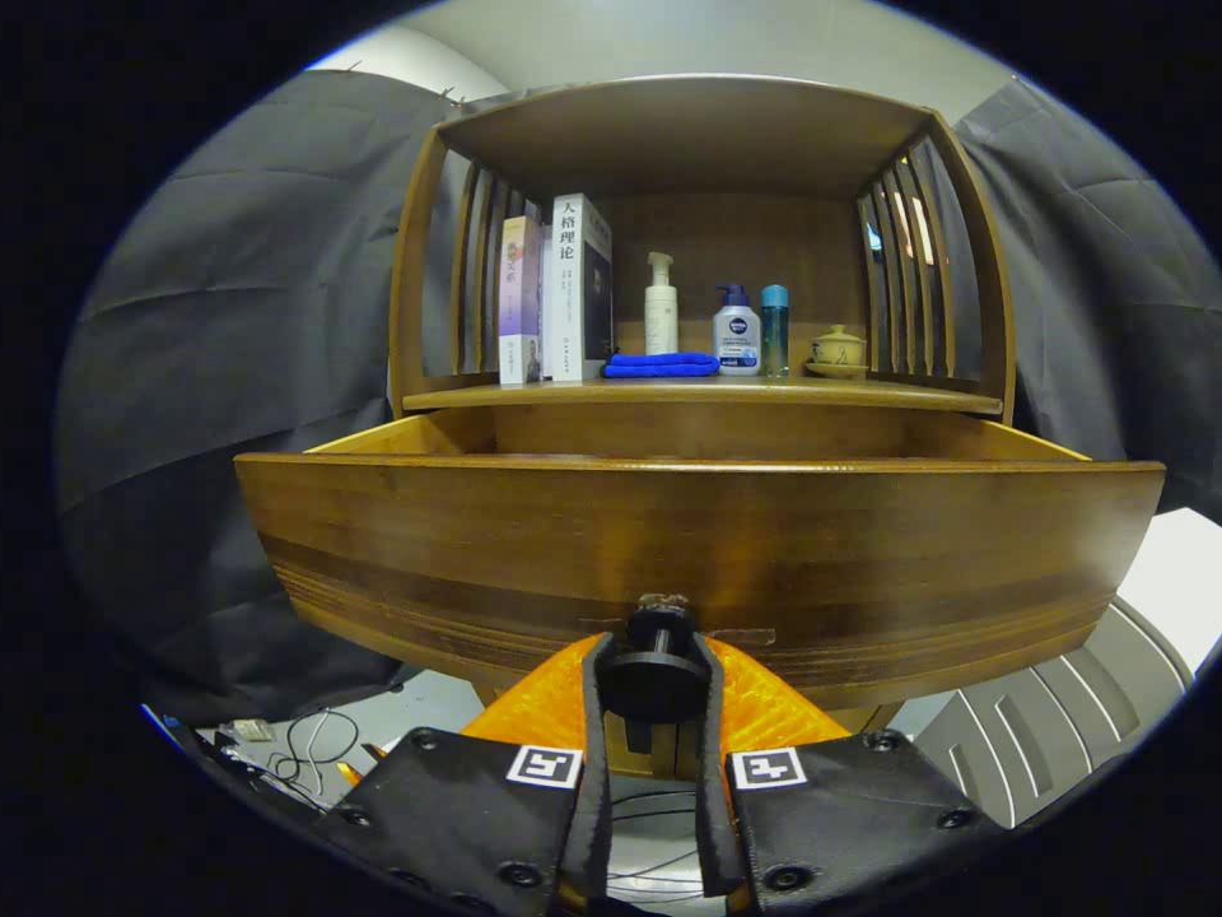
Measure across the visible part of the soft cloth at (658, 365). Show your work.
Real size ≈ 13.4 cm
Edges: (606, 366), (718, 364)
Apparent size = √((718 - 606)² + (366 - 364)²) = 112 px
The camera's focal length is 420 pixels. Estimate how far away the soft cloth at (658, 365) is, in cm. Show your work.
Distance from the camera = focal length · real size / apparent size = 420 · 13.4 / 112 = 50.2 cm
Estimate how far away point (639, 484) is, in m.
0.14
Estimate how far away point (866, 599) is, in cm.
15.1
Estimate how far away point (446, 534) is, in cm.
15.9
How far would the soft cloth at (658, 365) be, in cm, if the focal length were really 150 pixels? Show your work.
Distance from the camera = focal length · real size / apparent size = 150 · 13.4 / 112 = 17.9 cm
